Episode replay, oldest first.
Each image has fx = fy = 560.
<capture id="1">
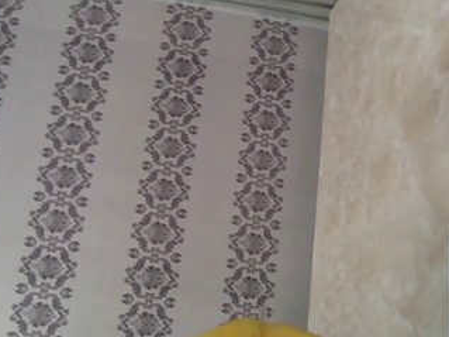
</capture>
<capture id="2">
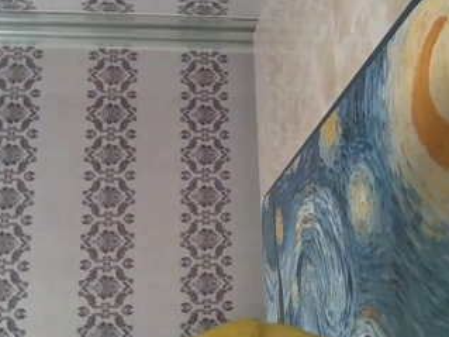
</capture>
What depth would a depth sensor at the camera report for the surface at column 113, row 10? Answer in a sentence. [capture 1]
It's roughly 81.7 centimetres from the lens.
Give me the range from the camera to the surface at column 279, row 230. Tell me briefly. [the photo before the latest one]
Maybe 78.8 centimetres.
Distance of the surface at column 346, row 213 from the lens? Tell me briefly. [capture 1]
Maybe 60.8 centimetres.
